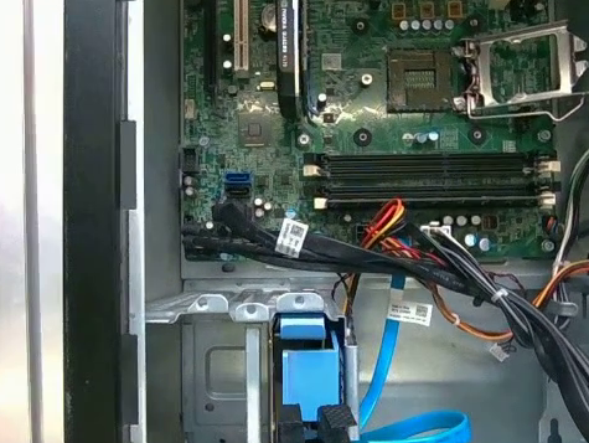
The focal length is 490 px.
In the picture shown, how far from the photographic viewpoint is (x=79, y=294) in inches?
6.52

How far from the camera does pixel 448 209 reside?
1.047ft

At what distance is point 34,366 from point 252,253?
7.70 inches

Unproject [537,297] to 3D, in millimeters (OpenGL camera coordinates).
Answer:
(150, -47, -307)

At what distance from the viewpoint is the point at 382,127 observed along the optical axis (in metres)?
0.329

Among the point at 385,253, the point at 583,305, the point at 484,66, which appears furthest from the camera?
the point at 484,66

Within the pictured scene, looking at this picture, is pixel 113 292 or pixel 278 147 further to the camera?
pixel 278 147

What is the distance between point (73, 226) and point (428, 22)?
26.1cm

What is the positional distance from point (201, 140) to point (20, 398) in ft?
0.733

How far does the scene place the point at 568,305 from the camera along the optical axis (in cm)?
28.9

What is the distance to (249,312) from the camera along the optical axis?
0.181 m

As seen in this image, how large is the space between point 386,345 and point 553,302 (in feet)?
0.353

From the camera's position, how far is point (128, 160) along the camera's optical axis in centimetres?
17.4

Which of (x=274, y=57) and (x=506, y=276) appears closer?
(x=506, y=276)

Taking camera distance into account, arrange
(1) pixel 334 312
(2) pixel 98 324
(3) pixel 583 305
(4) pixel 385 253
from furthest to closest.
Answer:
1. (3) pixel 583 305
2. (4) pixel 385 253
3. (1) pixel 334 312
4. (2) pixel 98 324

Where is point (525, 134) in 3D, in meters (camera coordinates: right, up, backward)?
(0.151, 0.057, -0.327)

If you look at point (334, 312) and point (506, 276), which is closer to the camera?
point (334, 312)

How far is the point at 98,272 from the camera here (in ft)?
0.545

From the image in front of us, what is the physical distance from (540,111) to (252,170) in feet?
0.613

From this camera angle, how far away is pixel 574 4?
31.5 centimetres

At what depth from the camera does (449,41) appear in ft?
1.085

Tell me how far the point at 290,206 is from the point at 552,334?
0.548ft

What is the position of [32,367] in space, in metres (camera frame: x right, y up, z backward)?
(-0.186, -0.104, -0.338)
